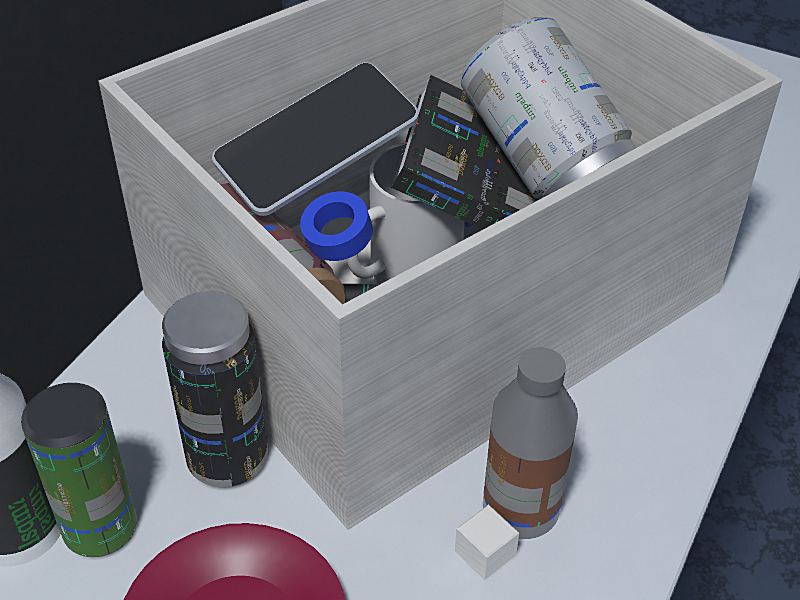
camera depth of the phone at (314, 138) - 89 centimeters.
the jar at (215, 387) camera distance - 75 centimeters.
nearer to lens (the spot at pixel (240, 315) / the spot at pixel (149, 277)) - The spot at pixel (240, 315).
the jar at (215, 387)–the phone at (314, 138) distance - 24 centimeters.
